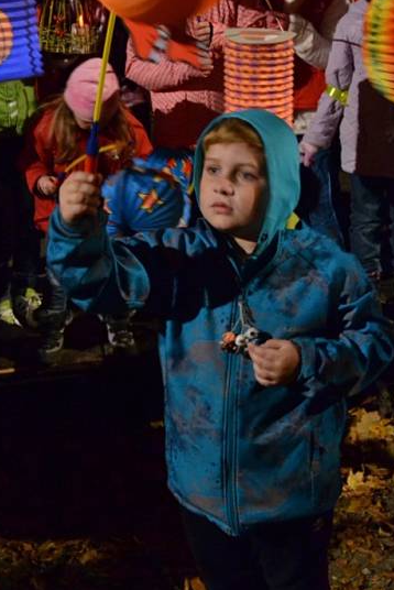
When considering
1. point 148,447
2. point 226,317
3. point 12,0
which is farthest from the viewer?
point 148,447

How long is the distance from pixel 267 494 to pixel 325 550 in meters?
0.32

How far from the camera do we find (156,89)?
17.9 ft

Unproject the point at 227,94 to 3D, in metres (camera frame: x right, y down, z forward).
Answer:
(0.14, -0.92, 4.77)

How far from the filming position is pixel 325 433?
3075 millimetres

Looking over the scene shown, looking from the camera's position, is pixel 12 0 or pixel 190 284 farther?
pixel 12 0

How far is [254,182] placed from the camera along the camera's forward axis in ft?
9.68

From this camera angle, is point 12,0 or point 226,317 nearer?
point 226,317

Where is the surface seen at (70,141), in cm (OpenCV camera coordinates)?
(-62, -75, 509)

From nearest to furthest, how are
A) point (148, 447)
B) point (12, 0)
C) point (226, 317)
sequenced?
point (226, 317) < point (12, 0) < point (148, 447)

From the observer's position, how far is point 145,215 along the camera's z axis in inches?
190

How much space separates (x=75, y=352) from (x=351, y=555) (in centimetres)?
175

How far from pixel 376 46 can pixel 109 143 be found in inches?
52.6

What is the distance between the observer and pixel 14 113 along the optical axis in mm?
5433

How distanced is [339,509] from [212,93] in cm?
219

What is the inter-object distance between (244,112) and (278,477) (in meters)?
1.05

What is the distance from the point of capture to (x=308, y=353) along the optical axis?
2.80 meters

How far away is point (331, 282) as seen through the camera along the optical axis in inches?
118

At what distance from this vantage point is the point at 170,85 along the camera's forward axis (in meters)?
5.43

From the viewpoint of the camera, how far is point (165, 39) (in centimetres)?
453

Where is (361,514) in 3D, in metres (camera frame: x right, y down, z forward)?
(0.78, 1.04, 4.99)

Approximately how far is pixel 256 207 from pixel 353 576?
7.00 feet

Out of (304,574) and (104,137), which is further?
(104,137)
